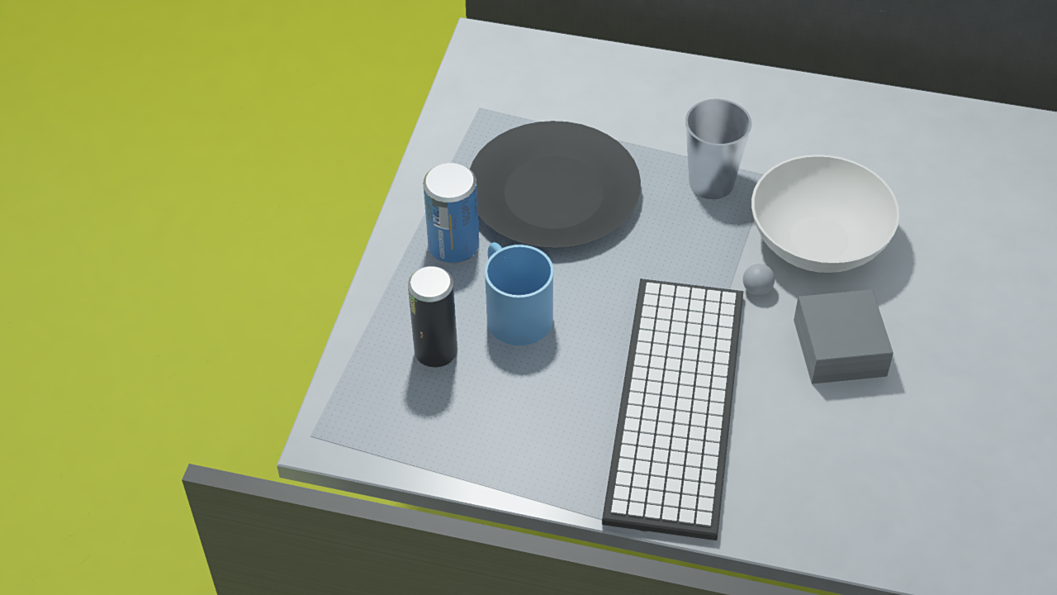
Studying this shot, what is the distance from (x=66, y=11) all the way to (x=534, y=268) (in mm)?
1979

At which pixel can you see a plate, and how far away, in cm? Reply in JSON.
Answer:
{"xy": [555, 183], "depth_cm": 217.5}

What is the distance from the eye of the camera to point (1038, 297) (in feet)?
6.73

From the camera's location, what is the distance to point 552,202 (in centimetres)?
215.4

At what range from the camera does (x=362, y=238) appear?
3.17 m

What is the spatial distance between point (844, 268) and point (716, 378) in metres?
0.23

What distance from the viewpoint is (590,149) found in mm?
2205

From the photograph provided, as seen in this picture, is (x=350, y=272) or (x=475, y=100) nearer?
(x=475, y=100)

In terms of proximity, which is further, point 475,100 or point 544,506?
point 475,100

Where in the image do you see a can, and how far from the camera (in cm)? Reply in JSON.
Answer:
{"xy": [451, 212], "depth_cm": 201.5}

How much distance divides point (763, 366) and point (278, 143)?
161.4 centimetres

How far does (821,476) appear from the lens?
1.89m

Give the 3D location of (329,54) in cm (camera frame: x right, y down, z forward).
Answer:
(-42.4, -51.8, 350.3)

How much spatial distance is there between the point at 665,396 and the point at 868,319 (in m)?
0.26

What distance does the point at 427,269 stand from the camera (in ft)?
6.27

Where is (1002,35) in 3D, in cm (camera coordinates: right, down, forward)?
(65.6, -36.2, 226.7)

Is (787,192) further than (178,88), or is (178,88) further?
(178,88)

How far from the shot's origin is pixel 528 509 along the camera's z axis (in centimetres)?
186.0

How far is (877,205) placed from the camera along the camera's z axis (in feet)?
6.91
